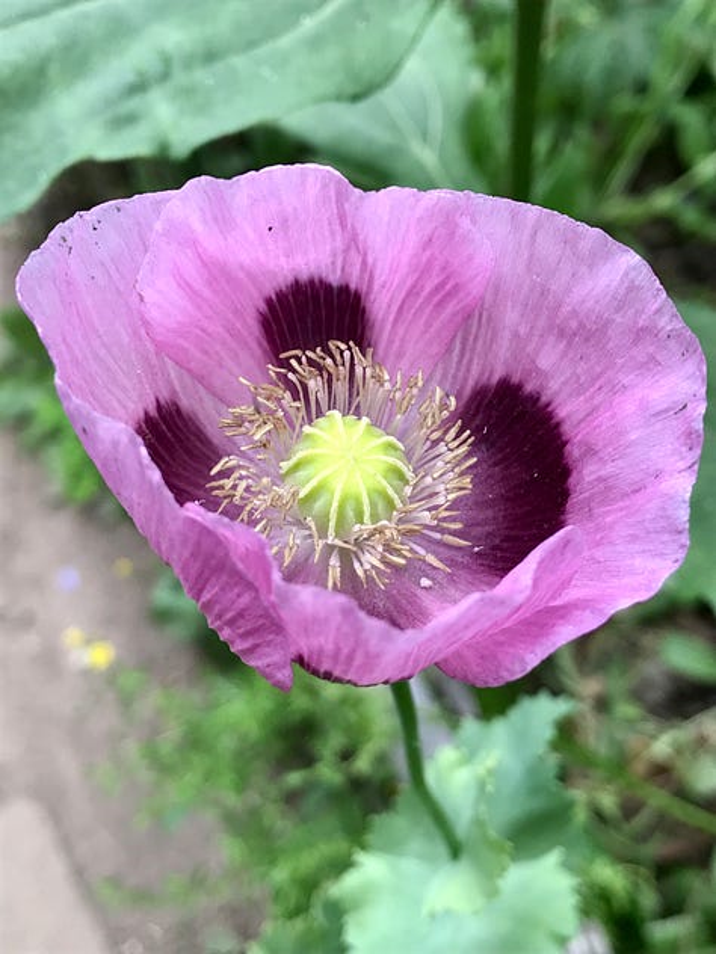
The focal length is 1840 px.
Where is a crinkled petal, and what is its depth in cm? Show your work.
Position in the image: (136, 427)
Edges: (64, 224), (281, 686)
Apparent span = sqrt((281 - 64)^2 + (686 - 224)^2) = 510 px
Real span ≈ 6.3 cm
Distance from the camera = focal length * real span / apparent span = 1840 * 6.3 / 510 = 22.7 cm
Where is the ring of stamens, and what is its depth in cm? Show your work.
Position in the image: (349, 402)
Edges: (222, 420), (458, 510)
Apparent span = sqrt((458 - 222)^2 + (510 - 420)^2) = 253 px
Real span ≈ 3.6 cm
Distance from the camera = focal length * real span / apparent span = 1840 * 3.6 / 253 = 26.2 cm
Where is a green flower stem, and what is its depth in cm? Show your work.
Position in the image: (417, 766)
Edges: (395, 683), (452, 856)
Apparent span = sqrt((452 - 395)^2 + (856 - 683)^2) = 182 px
Real span ≈ 2.6 cm
Distance from the camera = focal length * real span / apparent span = 1840 * 2.6 / 182 = 26.3 cm
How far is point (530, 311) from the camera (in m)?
0.241
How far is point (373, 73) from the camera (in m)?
0.276
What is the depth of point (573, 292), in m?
0.233
